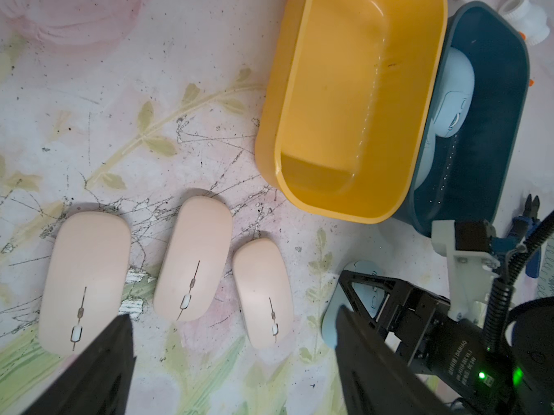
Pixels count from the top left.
can u tell if the dark blue bin at (460, 191) is left or right of gripper Answer: Right
To point the jaws dead-on at the yellow bin at (363, 24), how much should they move horizontally and vertically in the end effector's frame? No need to be exact. Answer: Right by 14 cm and up by 9 cm
How far must I push the gripper forward so the fingertips line up with the dark blue bin at (460, 191)? No need to be exact. Answer: 26 cm
